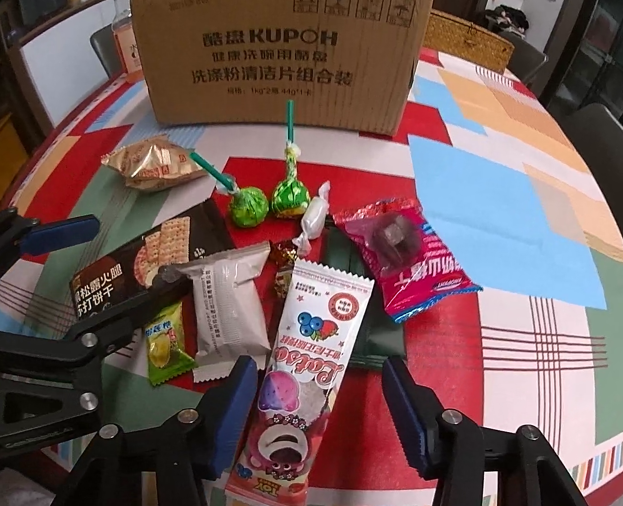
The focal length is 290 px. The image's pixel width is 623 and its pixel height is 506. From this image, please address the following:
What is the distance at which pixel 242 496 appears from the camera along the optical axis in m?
0.097

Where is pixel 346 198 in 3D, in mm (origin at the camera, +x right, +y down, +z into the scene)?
(25, -39, 198)

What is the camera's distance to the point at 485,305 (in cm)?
15.8

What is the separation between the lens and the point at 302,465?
0.326 ft

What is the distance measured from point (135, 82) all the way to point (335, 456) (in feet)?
1.752

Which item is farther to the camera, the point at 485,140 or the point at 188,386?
the point at 485,140

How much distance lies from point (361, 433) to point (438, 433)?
6.7 cm

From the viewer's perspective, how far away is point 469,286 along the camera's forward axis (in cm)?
12.6

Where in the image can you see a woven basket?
(468, 36)

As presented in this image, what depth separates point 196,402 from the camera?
0.123 m

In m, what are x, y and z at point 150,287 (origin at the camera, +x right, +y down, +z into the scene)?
(-0.090, 0.017, 0.140)

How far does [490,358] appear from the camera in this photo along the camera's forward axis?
0.139 metres

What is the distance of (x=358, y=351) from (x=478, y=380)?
76 mm

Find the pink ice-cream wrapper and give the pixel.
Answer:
(297, 382)

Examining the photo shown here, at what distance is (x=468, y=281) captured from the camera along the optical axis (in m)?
0.129

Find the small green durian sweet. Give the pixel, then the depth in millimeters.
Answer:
(165, 341), 125 millimeters

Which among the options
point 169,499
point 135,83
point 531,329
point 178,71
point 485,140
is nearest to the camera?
point 169,499

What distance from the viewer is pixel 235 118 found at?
234 mm

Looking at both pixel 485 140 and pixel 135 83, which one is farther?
pixel 135 83

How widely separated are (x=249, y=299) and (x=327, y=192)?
0.090 meters
